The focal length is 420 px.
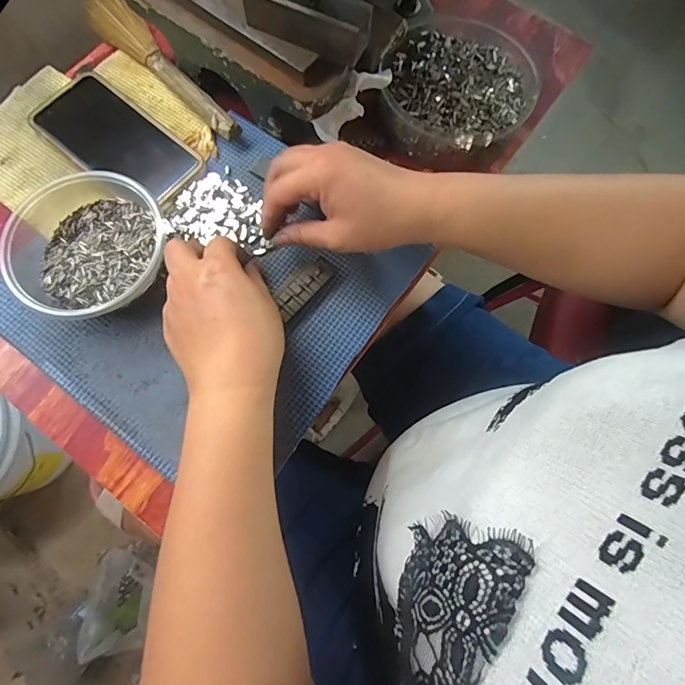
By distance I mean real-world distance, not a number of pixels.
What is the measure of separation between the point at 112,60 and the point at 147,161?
136mm

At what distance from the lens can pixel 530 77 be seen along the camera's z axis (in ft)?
1.243

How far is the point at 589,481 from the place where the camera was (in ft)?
0.628

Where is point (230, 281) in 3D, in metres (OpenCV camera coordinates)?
(-0.070, -0.039, 0.259)

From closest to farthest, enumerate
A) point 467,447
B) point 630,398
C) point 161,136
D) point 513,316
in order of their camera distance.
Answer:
point 630,398, point 467,447, point 161,136, point 513,316

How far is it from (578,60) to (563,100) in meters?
1.165

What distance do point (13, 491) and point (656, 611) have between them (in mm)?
1020

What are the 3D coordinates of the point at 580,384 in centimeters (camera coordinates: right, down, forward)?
(11.9, 2.1, 21.7)

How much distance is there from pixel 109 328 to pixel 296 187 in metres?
0.186

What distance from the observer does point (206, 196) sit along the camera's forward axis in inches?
13.88

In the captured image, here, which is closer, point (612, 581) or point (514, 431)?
point (612, 581)

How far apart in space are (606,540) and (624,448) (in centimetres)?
4.0

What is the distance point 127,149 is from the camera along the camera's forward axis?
1.159 feet

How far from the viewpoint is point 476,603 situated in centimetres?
17.5

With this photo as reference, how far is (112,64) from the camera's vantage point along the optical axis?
0.390 metres

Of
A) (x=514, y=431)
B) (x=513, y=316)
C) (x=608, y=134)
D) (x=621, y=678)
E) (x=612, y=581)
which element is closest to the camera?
(x=621, y=678)

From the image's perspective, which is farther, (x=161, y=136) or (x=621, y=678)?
(x=161, y=136)

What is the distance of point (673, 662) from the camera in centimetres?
14.1

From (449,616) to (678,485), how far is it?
4.12 inches

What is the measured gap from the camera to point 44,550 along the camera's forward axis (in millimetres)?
912

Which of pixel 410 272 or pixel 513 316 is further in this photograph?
pixel 513 316

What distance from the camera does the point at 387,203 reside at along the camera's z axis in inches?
10.57

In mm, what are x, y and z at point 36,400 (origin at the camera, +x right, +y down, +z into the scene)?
(-238, 45, 319)
